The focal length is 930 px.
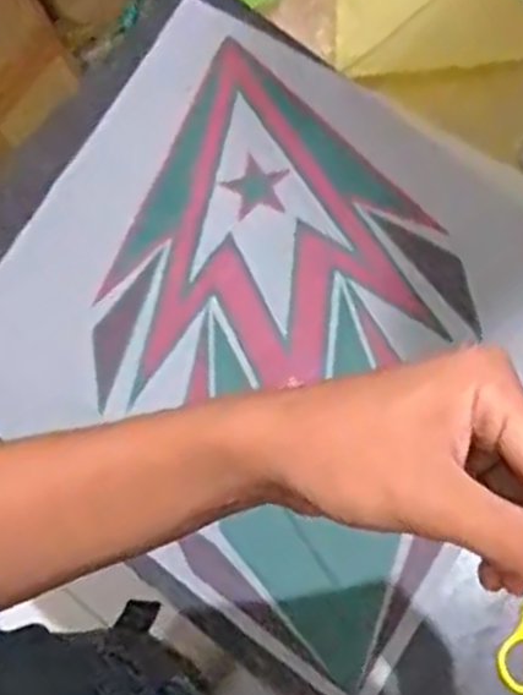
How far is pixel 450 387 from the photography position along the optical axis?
335 mm

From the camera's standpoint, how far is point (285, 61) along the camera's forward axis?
799 mm

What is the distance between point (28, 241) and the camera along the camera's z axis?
76.5 centimetres

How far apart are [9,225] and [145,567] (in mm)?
302

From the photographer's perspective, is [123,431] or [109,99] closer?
[123,431]

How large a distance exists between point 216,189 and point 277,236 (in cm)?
6.1

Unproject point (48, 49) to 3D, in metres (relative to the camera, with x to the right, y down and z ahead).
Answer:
(-0.284, -0.398, 1.371)

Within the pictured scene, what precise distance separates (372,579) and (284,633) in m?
0.07

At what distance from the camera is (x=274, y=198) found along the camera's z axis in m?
0.76

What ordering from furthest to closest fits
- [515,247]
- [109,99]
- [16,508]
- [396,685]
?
1. [109,99]
2. [515,247]
3. [396,685]
4. [16,508]

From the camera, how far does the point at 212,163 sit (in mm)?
766

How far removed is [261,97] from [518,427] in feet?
1.72

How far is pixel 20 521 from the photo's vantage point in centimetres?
35.8

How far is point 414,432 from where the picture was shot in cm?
33.4

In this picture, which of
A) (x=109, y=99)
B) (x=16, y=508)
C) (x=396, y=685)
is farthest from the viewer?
(x=109, y=99)

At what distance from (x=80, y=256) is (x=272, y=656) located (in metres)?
0.35

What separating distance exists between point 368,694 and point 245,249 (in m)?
0.35

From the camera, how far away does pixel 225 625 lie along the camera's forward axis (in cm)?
65.1

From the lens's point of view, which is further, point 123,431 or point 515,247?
point 515,247

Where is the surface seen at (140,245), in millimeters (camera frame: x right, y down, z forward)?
(-92, -76, 751)

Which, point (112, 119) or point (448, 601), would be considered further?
point (112, 119)

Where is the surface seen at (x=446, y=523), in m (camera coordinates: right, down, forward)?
(0.066, 0.063, 0.327)

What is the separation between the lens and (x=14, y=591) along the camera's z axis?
37.4 cm
